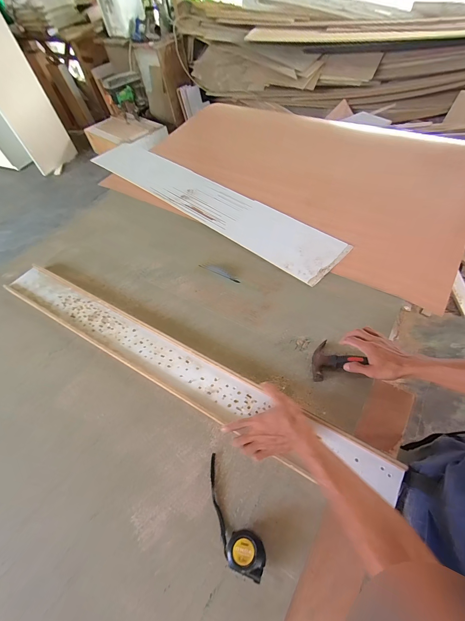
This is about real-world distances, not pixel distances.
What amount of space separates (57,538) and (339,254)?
955 millimetres

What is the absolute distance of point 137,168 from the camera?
4.022 feet

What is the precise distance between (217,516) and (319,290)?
595 mm

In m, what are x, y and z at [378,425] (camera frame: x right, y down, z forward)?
(0.313, 0.247, 0.508)

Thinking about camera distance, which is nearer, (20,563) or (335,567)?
(335,567)

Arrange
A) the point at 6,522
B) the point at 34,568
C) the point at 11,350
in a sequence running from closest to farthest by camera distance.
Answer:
the point at 34,568 → the point at 6,522 → the point at 11,350

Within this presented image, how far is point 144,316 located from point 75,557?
0.535m

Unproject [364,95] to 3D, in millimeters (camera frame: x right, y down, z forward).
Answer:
(1065, -1687, 2164)

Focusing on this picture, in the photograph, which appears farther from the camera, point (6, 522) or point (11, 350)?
point (11, 350)

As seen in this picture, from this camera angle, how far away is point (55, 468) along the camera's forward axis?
0.543 metres

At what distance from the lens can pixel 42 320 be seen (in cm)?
78.3

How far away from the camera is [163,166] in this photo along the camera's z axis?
1.213m

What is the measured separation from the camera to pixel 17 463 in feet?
1.836

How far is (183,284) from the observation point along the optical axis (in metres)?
0.810

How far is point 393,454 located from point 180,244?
84.8 cm

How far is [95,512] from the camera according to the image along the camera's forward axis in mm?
483

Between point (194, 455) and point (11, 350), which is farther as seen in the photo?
point (11, 350)

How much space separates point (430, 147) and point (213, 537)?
1.468 meters

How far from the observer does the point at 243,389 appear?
1.900ft

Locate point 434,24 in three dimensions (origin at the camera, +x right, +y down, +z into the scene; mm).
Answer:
(1356, -1887, 1828)

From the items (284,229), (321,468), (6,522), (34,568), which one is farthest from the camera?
(284,229)

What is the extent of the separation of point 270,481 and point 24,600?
0.455m

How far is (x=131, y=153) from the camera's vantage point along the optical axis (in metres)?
1.298
